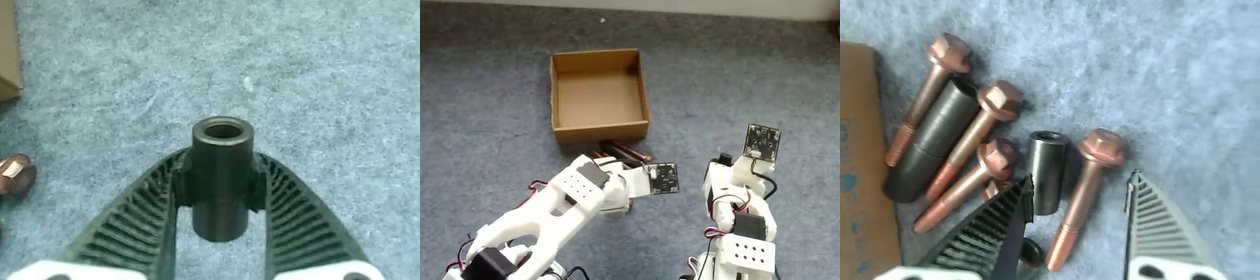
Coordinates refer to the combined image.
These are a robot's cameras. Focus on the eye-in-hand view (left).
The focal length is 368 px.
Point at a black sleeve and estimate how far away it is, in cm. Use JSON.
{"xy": [221, 147], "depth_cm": 10.3}
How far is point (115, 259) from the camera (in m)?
0.079
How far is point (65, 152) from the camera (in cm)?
19.4
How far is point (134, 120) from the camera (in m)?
0.199
